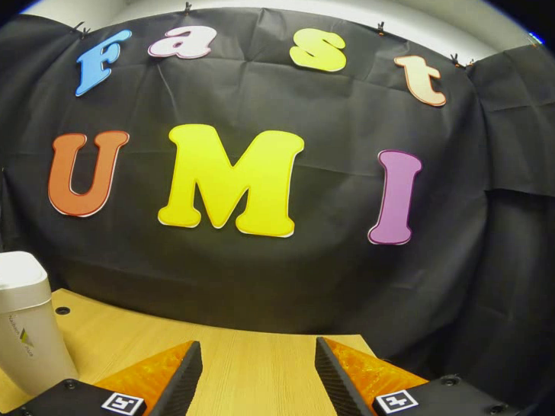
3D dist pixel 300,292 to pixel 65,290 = 81.9 centimeters
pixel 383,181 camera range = 62.1 centimeters
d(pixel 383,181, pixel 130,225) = 70.2 centimeters
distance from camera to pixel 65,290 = 57.2 centimeters
